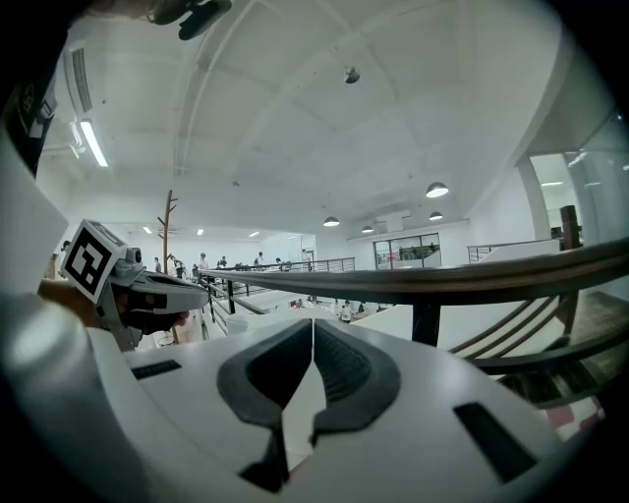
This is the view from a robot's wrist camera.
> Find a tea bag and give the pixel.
I don't see any tea bag in this image.
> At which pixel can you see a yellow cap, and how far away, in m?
I can't answer that: there isn't a yellow cap in the photo.
